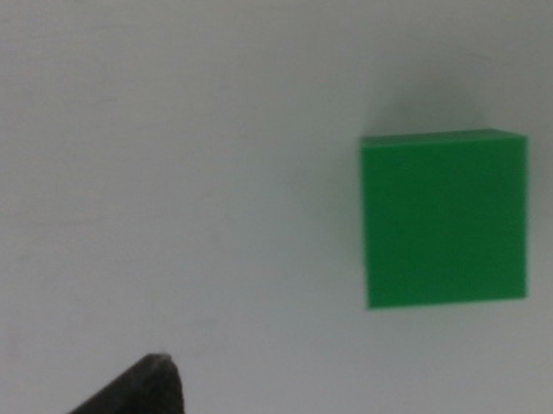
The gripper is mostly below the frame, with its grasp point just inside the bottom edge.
Input: Approach-axis distance from fingertips to the green cube, please. Report lengths in m.
Output: Approximately 0.090 m
Input: lateral offset of the green cube from the end effector's fingertips. Report lengths in m.
Output: Right: 0.018 m
